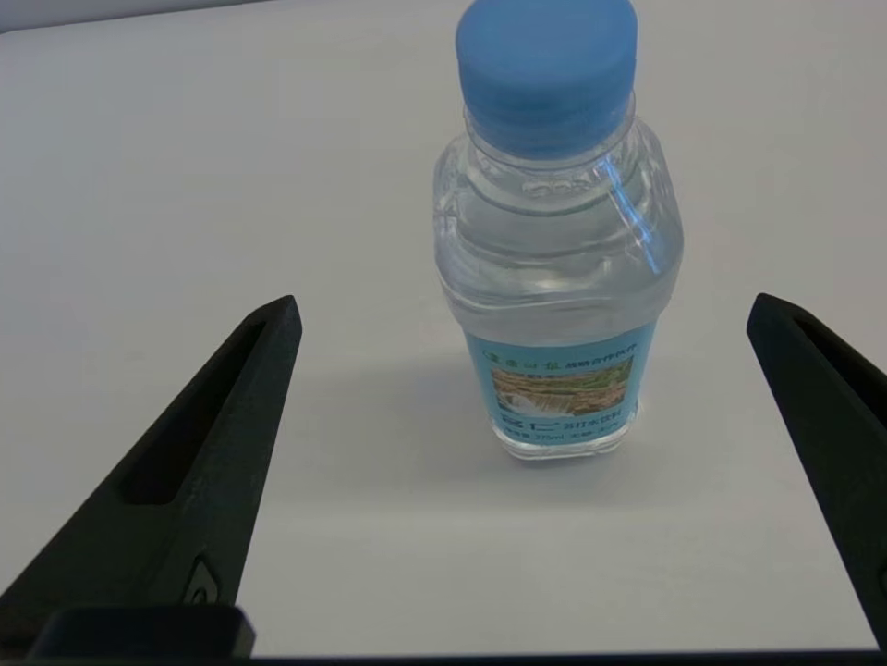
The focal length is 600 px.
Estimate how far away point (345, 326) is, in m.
0.287
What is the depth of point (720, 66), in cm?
34.0
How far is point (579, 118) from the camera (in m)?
0.104
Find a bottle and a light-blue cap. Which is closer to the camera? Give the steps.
Bottle: pixel (558, 232), depth: about 12.6 cm
Light-blue cap: pixel (546, 49), depth: about 10.1 cm
Comparison: 10.1 < 12.6
Closer to the camera: light-blue cap
